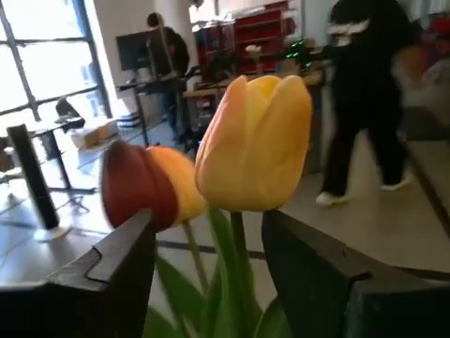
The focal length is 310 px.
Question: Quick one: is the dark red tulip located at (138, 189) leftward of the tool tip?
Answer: Yes

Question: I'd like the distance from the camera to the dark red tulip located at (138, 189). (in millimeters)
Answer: 136 millimeters

